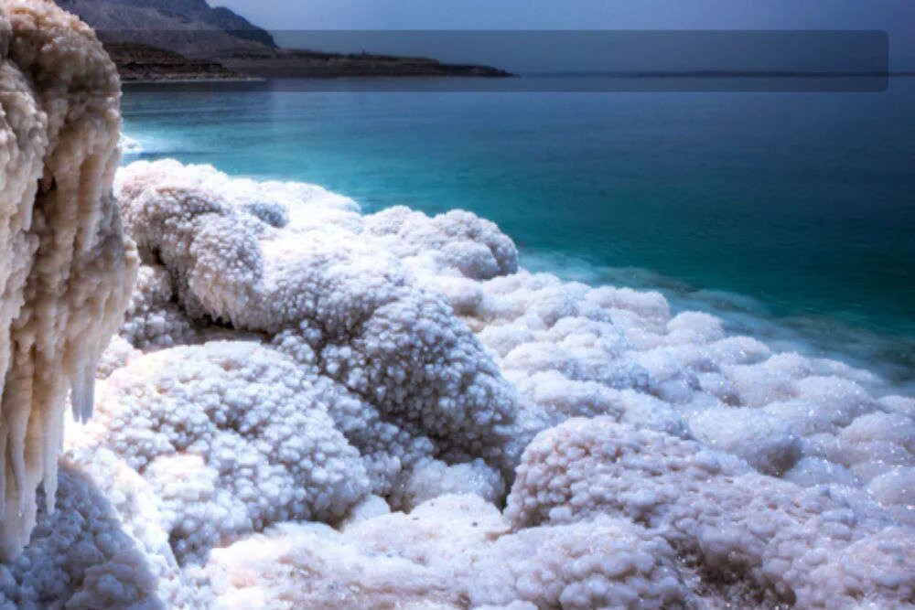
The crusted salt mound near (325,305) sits 125.4 in from the camera.
